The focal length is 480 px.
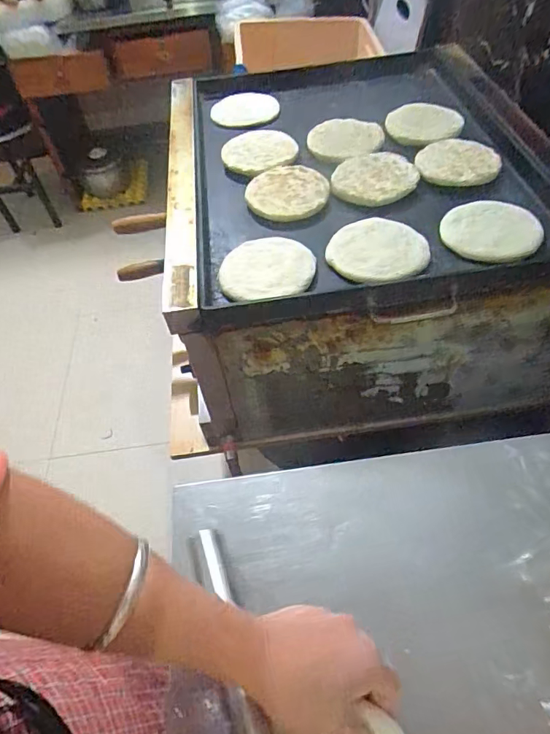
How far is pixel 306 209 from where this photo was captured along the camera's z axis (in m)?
0.697

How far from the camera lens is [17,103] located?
1.690 meters

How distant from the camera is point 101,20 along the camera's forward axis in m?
1.547

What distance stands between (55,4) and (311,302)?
1.564m

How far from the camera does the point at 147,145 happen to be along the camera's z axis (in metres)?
2.091

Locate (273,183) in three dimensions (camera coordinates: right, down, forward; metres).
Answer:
(-0.002, -0.278, 0.720)

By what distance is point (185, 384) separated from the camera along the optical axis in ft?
2.952

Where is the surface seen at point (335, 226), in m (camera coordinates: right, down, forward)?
(0.087, -0.201, 0.680)

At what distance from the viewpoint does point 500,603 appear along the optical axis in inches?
15.17

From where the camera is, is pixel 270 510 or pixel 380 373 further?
pixel 380 373

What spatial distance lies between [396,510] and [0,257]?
2.293 m

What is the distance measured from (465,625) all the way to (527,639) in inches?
1.77

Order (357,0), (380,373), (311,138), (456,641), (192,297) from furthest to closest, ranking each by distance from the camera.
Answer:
(357,0) > (311,138) > (380,373) > (192,297) > (456,641)

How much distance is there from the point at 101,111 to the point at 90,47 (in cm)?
43.5

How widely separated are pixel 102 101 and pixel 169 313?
5.968 ft

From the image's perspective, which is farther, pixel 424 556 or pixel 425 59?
pixel 425 59

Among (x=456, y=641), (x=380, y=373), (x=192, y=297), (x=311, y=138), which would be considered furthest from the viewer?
(x=311, y=138)

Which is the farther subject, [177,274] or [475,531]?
[177,274]

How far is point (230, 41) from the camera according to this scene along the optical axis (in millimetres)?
1653

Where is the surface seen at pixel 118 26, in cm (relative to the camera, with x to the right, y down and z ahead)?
(-52.6, -114.4, 159.8)

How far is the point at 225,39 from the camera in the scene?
5.404ft

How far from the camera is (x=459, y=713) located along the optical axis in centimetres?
34.7

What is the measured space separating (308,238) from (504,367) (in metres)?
0.353
